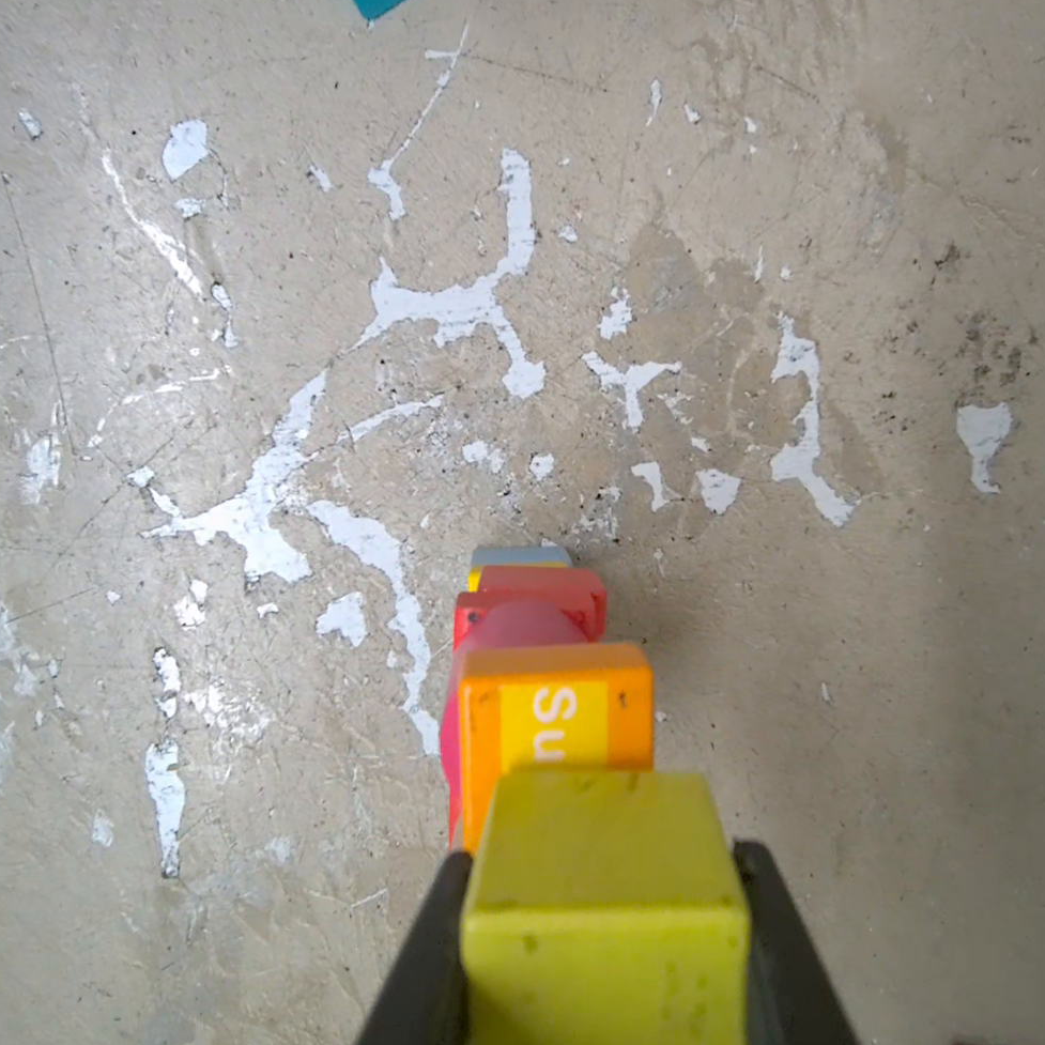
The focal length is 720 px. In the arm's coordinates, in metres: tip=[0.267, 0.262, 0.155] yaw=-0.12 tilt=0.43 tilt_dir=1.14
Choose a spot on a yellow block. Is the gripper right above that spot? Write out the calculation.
Yellow block: pixel (601, 949)
Spot straight below the gripper: (580, 898)
Offset right in the image ~ -0.001 m
Offset up in the image ~ 0.008 m, after correcting for the viewing angle (in raw pixels, the point is below the landing spot)
Image right, in the arm's axes = (cos(yaw), sin(yaw)) = (cos(-0.12), sin(-0.12)) = (0.993, -0.120)
Image up, in the arm's axes = (-sin(yaw), cos(yaw)) = (0.120, 0.993)
Move = offset right * image right + offset up * image up = -0.001 * (0.993, -0.120) + 0.008 * (0.120, 0.993) = (0.000, 0.008) m
Target = tip + move = (0.267, 0.262) + (0.000, 0.008) = (0.267, 0.270) m
Length of the move = sqrt(0.000**2 + 0.008**2) = 0.008 m
Lined up (within 0.02 m)? 0.008 < 0.02, so yes
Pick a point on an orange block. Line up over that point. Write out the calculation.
Orange block: pixel (558, 711)
Spot straight below the gripper: (580, 898)
Offset right in the image ~ -0.001 m
Offset up in the image ~ 0.019 m
Image right, in the arm's axes = (cos(yaw), sin(yaw)) = (cos(-0.12), sin(-0.12)) = (0.993, -0.120)
Image up, in the arm's axes = (-sin(yaw), cos(yaw)) = (0.120, 0.993)
Move = offset right * image right + offset up * image up = -0.001 * (0.993, -0.120) + 0.019 * (0.120, 0.993) = (0.001, 0.019) m
Target = tip + move = (0.267, 0.262) + (0.001, 0.019) = (0.268, 0.281) m
Length of the move = sqrt(0.001**2 + 0.019**2) = 0.019 m
Lined up before moving (within 0.02 m)? 0.019 < 0.02, so yes
